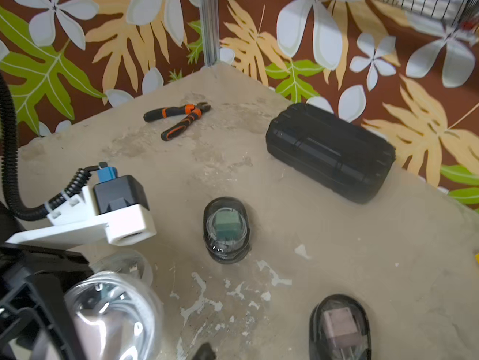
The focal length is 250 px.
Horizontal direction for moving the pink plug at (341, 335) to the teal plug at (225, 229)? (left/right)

left

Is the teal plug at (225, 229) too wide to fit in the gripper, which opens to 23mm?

yes

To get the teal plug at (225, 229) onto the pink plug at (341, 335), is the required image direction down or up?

down

